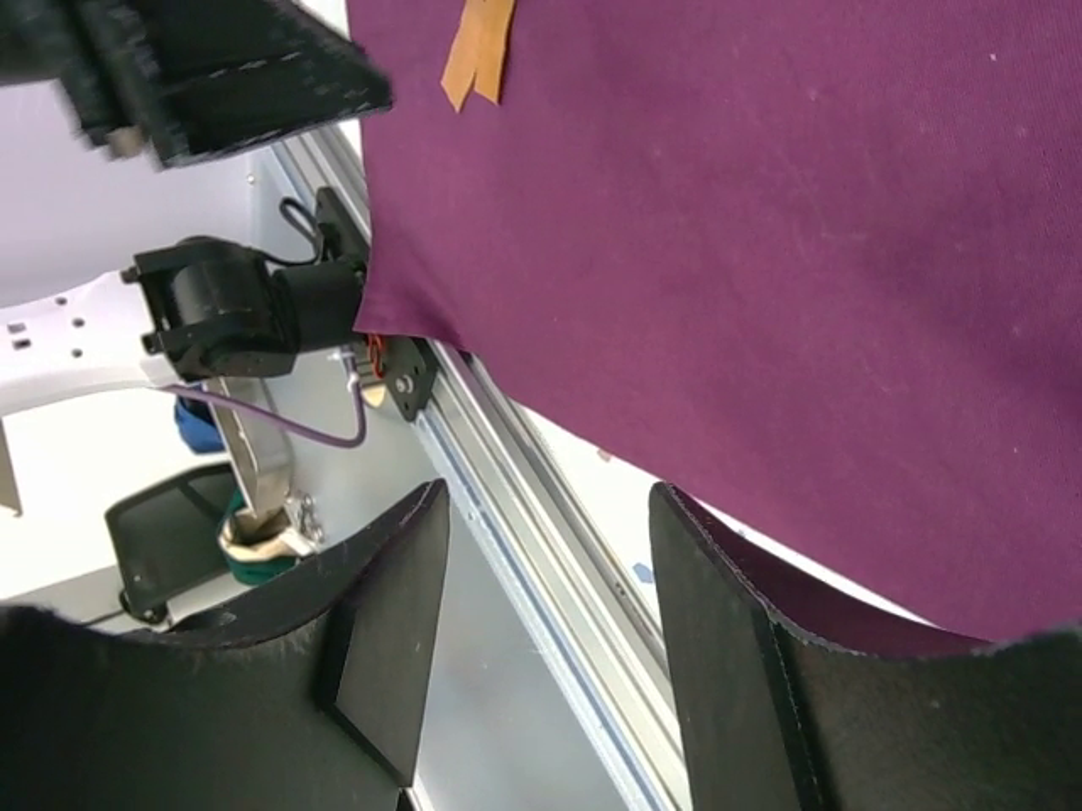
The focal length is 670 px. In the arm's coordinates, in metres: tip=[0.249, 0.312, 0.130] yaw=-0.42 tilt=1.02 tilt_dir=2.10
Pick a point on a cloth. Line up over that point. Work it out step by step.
Cloth: pixel (756, 240)
Spot straight below the gripper: (836, 396)
Offset right in the image: about -0.036 m
Offset up in the image: about 0.046 m
Image right, in the arm's axes = (cos(yaw), sin(yaw)) = (cos(-0.42), sin(-0.42)) = (0.913, -0.408)
Image up, in the arm's axes = (-sin(yaw), cos(yaw)) = (0.408, 0.913)
Move = offset right * image right + offset up * image up = -0.036 * (0.913, -0.408) + 0.046 * (0.408, 0.913) = (-0.014, 0.057) m
Target = tip + move = (0.249, 0.312) + (-0.014, 0.057) = (0.235, 0.369) m
Distance to move = sqrt((-0.014)^2 + 0.057^2) = 0.059 m
Already lined up (within 0.02 m)? 0.059 >= 0.02, so no
